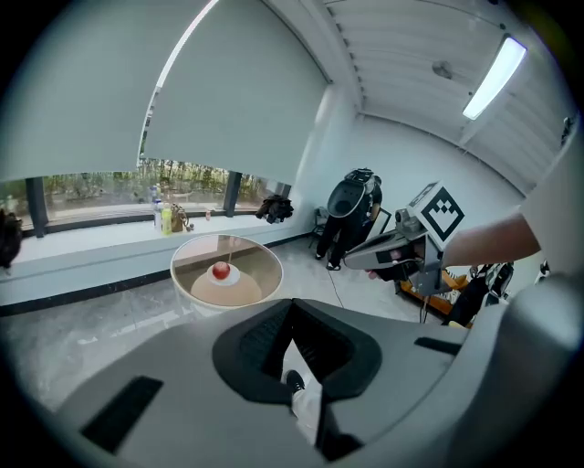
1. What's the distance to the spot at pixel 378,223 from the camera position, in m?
2.365 m
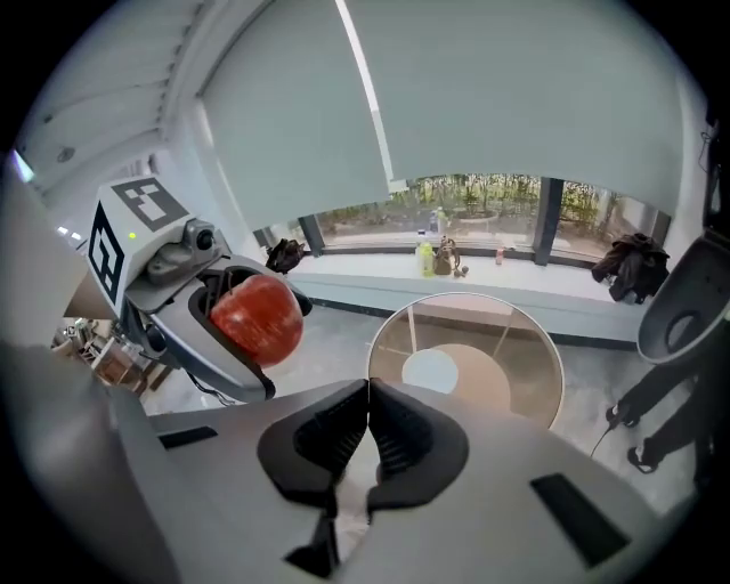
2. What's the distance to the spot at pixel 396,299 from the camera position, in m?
1.213 m
